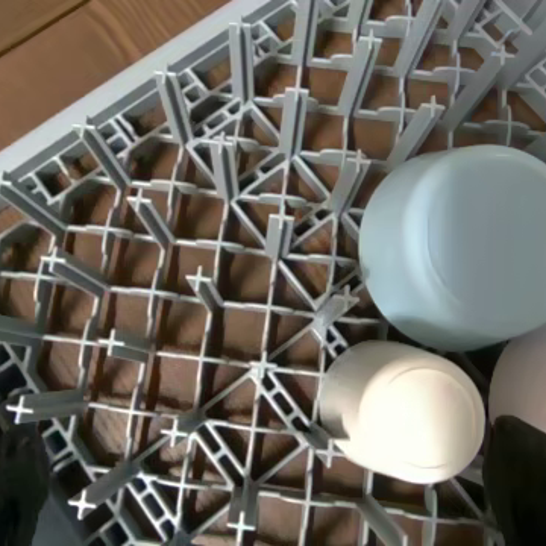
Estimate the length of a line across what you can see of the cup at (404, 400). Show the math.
Physical span ≈ 6.1 cm
Endpoints: (380, 474), (422, 349)
Apparent span = √((422 − 380)² + (474 − 349)²) = 132 px
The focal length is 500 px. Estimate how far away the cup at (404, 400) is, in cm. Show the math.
Depth = focal length × physical span ÷ apparent span = 500 × 6.1 ÷ 132 = 23.1 cm
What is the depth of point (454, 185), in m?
0.249
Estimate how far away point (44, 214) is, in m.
0.328
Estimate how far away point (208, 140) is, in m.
0.352
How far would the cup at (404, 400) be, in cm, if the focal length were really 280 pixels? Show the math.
Depth = focal length × physical span ÷ apparent span = 280 × 6.1 ÷ 132 = 12.9 cm
